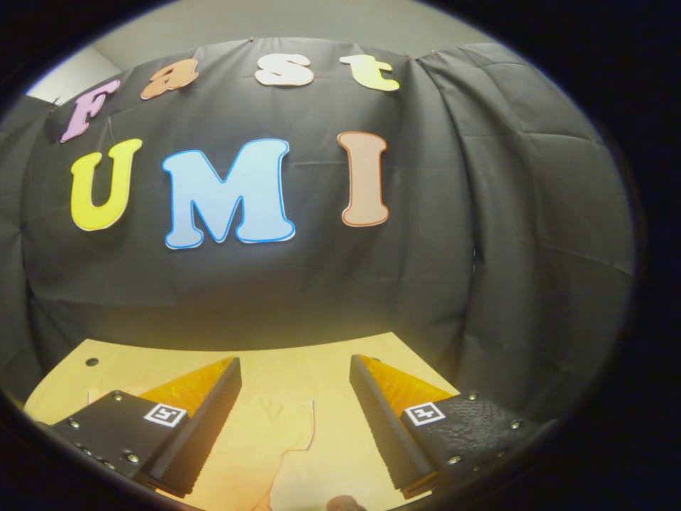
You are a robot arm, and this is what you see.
If you measured straight from the point at (202,177) to the point at (296,160) with a ruler, what would you get?
Answer:
They're about 25.8 cm apart.
Not the pixel distance, the real one: how far is the point at (469,240) from the point at (250,273)?
Answer:
My estimate is 68.1 cm.
Camera-to-point at (432,275) range?
Answer:
66.8 cm, roughly.
What's the distance from my viewpoint to the point at (124,165)?
Answer:
It's about 39.1 cm away.
How far off is the point at (250,273) from whoever took this picture?
Answer:
Approximately 53.2 cm.
